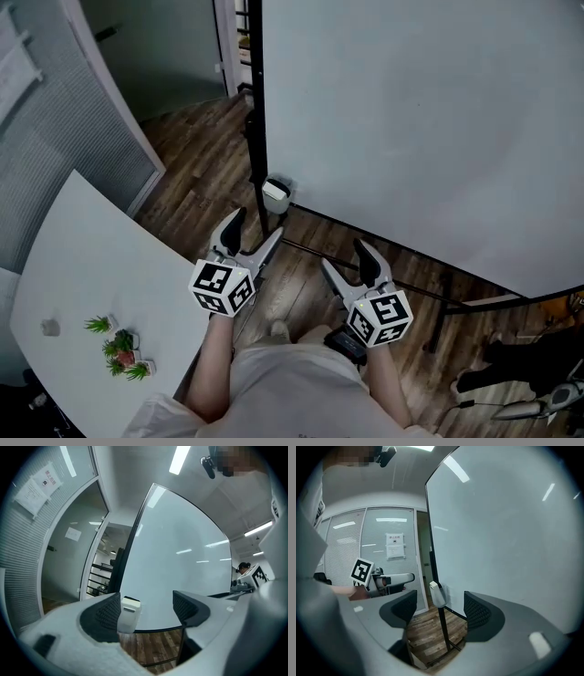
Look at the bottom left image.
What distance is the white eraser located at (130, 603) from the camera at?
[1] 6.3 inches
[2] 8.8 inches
1
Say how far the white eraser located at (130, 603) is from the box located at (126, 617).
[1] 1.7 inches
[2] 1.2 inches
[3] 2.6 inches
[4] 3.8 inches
1
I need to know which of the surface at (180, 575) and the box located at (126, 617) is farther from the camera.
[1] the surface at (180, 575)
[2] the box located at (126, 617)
1
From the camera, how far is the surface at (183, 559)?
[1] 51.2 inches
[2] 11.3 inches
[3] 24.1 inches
2
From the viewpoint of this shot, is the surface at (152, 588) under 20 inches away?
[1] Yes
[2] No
1
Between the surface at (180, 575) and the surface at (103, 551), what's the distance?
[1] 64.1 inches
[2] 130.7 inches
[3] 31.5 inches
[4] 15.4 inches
2
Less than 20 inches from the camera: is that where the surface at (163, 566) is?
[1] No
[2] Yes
2
